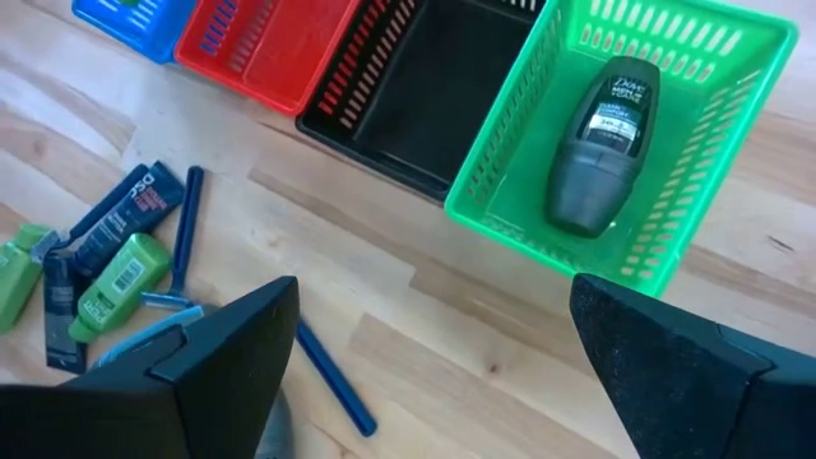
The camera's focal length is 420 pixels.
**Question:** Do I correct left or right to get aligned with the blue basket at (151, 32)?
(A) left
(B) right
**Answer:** (A)

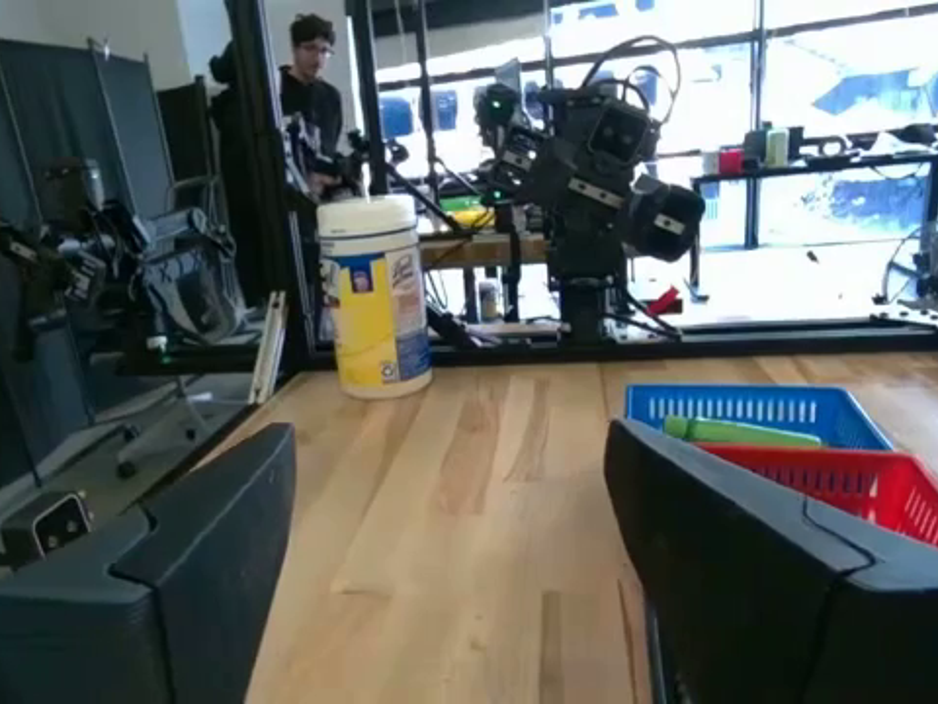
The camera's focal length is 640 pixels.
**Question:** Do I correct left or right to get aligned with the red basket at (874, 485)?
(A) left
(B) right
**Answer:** (B)

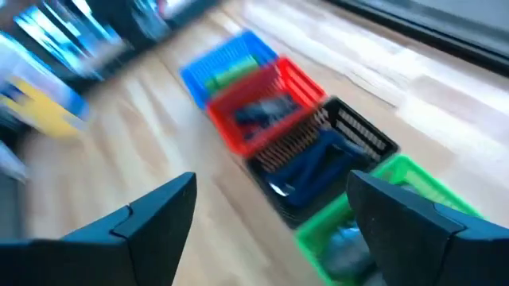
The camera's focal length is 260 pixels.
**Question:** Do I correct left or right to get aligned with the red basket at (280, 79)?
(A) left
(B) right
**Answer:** (B)

